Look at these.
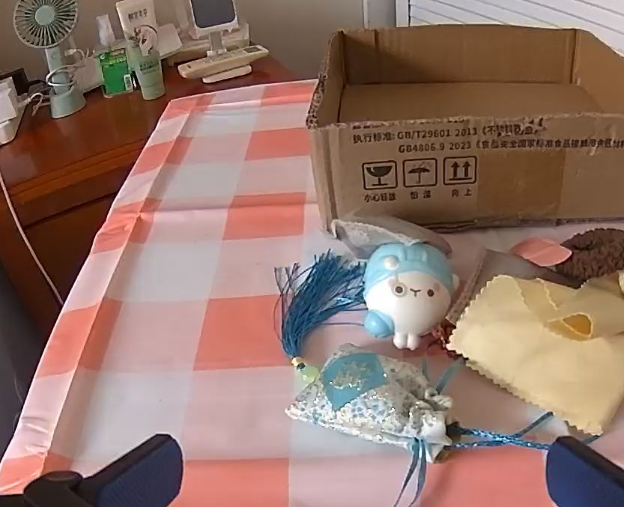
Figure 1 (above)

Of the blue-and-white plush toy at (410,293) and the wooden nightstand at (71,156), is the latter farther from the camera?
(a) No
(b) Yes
(b) Yes
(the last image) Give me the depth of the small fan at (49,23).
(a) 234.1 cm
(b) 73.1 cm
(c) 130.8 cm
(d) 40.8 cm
(b) 73.1 cm
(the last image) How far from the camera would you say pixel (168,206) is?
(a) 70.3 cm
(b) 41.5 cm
(b) 41.5 cm
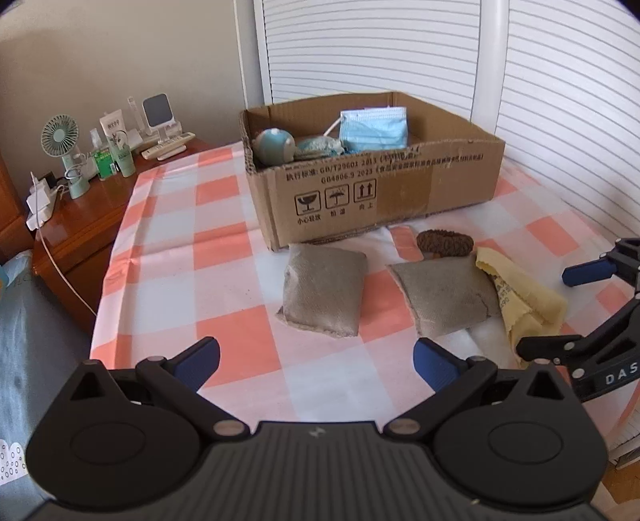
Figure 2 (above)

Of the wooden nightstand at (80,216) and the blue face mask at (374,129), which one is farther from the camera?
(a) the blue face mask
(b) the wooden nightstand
(b) the wooden nightstand
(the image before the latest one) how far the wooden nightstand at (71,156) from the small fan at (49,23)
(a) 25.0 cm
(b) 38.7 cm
(a) 25.0 cm
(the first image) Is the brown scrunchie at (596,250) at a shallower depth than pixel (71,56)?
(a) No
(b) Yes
(b) Yes
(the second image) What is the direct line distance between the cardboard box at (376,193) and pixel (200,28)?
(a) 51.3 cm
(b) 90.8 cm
(b) 90.8 cm
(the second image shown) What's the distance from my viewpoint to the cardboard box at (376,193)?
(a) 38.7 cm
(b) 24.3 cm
(b) 24.3 cm
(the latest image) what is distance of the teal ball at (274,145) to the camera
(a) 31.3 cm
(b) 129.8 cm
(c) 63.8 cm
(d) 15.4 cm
(a) 31.3 cm
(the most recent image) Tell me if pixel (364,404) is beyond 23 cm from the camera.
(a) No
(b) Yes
(a) No
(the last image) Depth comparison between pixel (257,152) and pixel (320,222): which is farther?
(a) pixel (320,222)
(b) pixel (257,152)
(b) pixel (257,152)
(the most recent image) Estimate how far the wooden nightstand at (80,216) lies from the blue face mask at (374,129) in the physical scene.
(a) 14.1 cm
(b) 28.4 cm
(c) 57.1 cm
(c) 57.1 cm
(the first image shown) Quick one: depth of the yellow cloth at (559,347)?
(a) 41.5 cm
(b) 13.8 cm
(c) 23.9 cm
(c) 23.9 cm
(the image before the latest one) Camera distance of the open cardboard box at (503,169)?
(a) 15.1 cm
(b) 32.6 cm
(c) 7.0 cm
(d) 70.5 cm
(b) 32.6 cm
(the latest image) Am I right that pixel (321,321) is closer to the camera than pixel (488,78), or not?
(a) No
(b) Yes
(b) Yes
